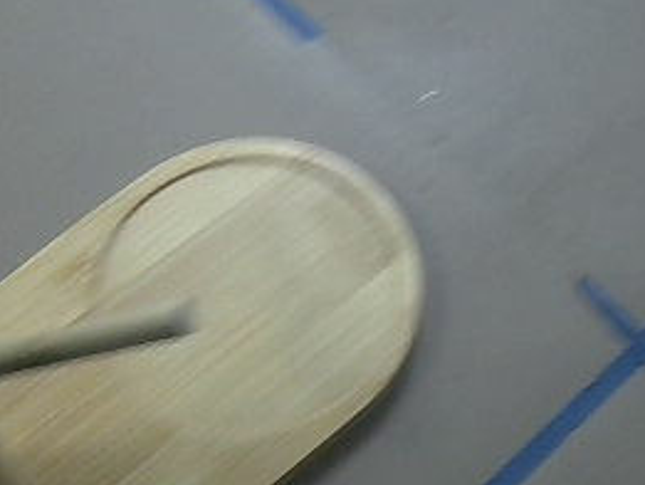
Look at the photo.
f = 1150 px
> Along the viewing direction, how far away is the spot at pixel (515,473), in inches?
About 17.1 inches.
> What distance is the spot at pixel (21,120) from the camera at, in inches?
About 20.5 inches.
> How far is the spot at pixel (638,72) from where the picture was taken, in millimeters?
About 522 millimeters.
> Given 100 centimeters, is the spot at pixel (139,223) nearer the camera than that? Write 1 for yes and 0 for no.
1
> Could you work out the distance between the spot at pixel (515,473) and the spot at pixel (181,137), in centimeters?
About 20.5 centimeters.
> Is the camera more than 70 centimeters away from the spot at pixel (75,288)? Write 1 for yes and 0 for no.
0
